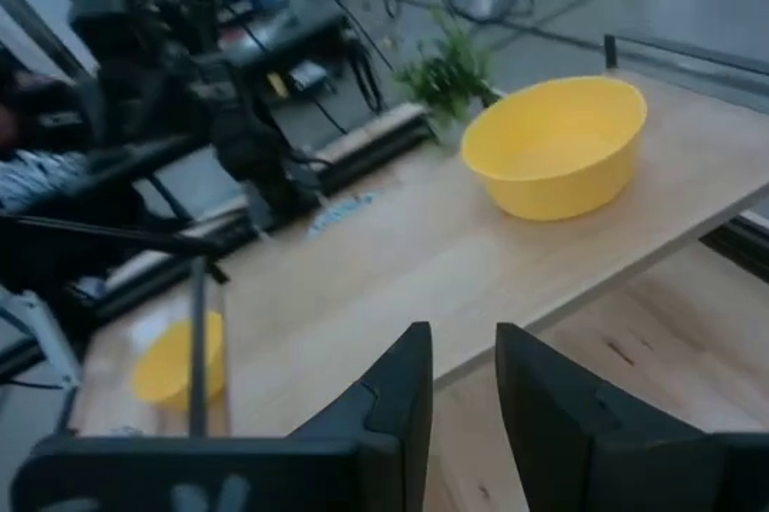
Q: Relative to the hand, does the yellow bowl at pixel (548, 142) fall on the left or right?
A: Right.
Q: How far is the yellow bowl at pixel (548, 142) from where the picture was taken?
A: Roughly 0.362 meters.
